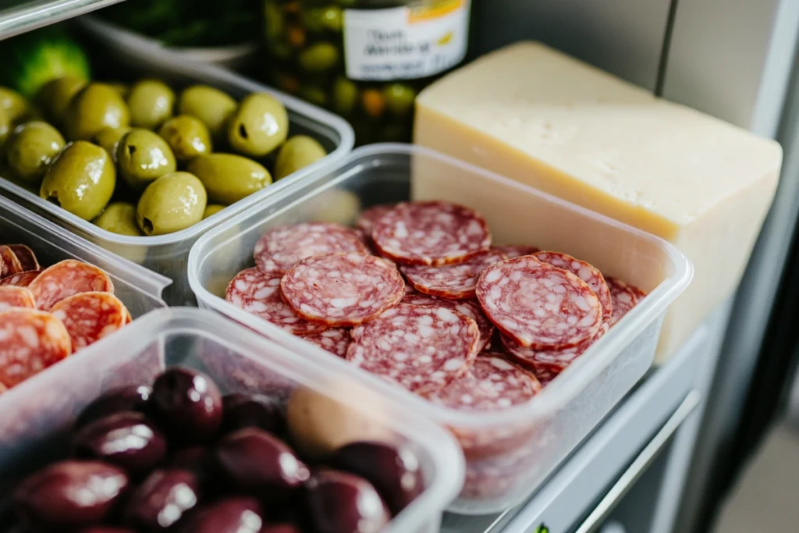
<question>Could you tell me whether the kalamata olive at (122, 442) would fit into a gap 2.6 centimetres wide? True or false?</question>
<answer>True.</answer>
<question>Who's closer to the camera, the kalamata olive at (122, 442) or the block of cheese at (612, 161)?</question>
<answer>The kalamata olive.</answer>
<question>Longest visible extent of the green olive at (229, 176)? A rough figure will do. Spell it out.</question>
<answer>Three centimetres.</answer>
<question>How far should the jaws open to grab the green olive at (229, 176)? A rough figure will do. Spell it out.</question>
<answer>Two centimetres.</answer>
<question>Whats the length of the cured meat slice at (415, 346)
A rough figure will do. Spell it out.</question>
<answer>Four centimetres.</answer>
